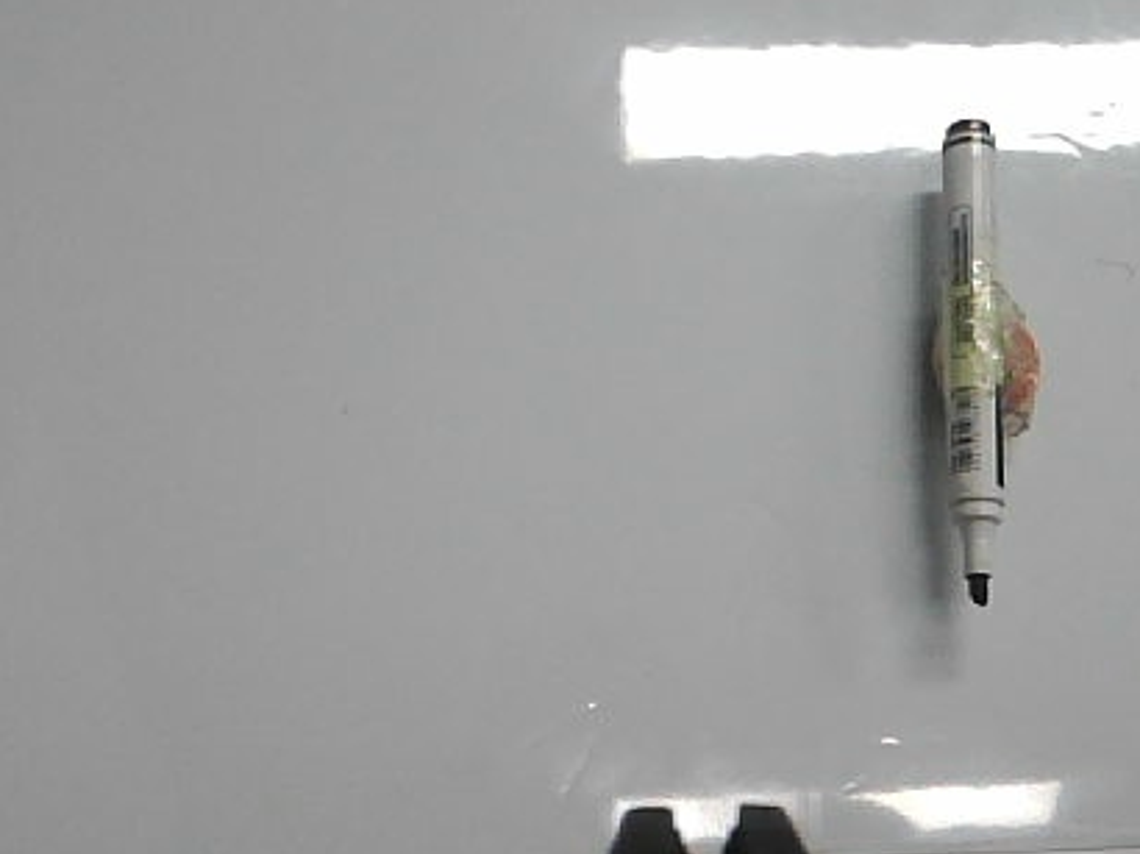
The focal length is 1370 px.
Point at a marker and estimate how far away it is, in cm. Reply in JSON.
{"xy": [985, 349], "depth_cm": 35.7}
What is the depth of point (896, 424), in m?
0.37
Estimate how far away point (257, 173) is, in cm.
37.4
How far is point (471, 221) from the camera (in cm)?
37.7
